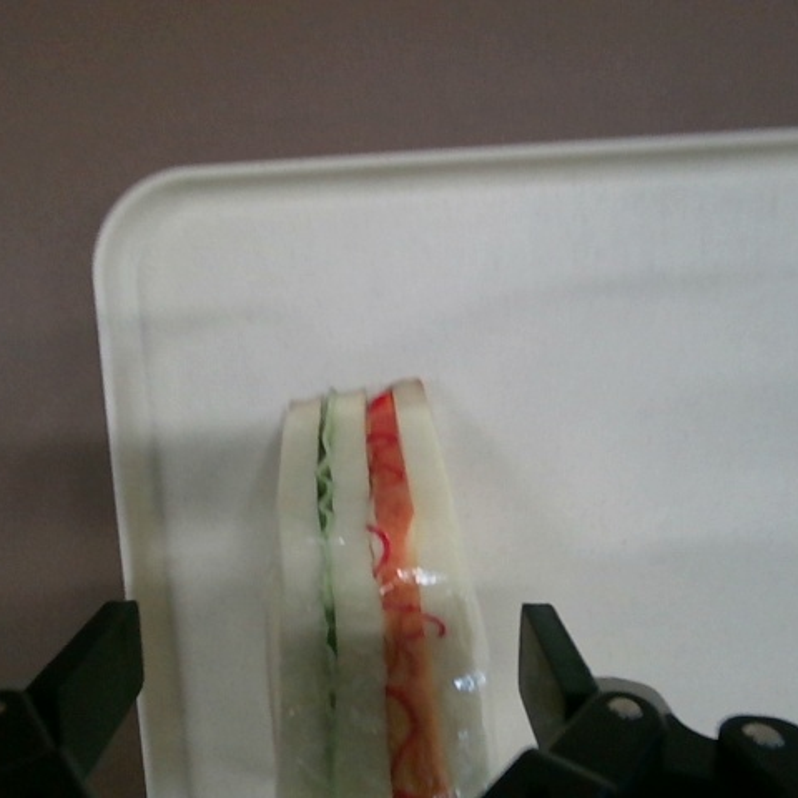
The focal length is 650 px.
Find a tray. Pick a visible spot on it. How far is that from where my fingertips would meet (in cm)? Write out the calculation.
Where the fingertips would meet: at (335, 614), depth ≈ 16.3 cm
Tray: at (654, 331), depth ≈ 22.4 cm
Forward = object depth - fingertip depth = 22.4 - 16.3 = 6.1 cm
Right of the fingertips ≈ 10.6 cm
Down from the fingertips ≈ -7.9 cm
Distance = √(forward² + right² + down²) = √(6.1² + 10.6² + (-7.9)²) = 14.6 cm
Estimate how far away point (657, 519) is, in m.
0.228
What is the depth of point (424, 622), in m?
0.152
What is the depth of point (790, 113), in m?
0.220
